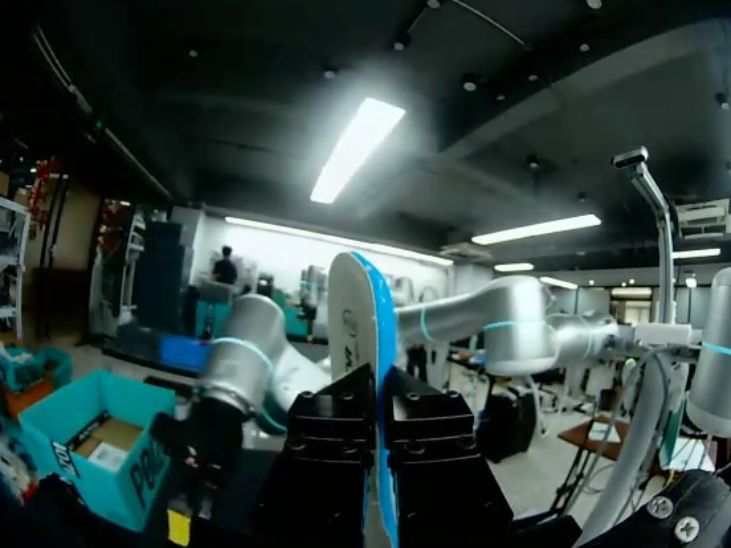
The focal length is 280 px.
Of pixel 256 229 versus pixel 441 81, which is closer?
pixel 441 81

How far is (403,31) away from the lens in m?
1.50

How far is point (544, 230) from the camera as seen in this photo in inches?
142.11

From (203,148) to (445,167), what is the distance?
3775 mm

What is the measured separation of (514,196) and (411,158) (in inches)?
68.13

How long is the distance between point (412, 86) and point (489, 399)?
114.15 inches

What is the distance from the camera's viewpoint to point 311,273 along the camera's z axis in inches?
61.52

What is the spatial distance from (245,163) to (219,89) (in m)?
2.32

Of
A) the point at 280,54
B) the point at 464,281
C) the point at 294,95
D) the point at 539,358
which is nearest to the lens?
the point at 539,358

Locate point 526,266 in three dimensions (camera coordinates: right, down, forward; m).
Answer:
(3.947, -0.167, 6.101)

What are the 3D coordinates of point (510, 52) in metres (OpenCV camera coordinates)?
(1.114, -1.742, 1.455)

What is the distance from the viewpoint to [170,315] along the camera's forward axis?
150.1 cm

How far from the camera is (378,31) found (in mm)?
1546

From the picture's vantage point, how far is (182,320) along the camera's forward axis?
1.59m

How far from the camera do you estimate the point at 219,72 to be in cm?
197.6

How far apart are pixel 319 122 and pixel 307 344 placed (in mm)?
2228

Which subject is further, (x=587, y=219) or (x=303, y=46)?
(x=587, y=219)

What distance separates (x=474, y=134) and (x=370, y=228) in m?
3.66

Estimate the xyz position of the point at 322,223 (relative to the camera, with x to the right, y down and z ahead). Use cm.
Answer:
(-86.6, -101.8, 553.0)

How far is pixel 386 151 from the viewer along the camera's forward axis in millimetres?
3302

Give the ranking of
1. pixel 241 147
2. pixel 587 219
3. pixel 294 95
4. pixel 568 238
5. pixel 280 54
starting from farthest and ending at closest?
pixel 568 238 → pixel 241 147 → pixel 587 219 → pixel 294 95 → pixel 280 54

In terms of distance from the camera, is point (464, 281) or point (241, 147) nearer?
point (241, 147)

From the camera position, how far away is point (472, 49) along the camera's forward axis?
1561mm
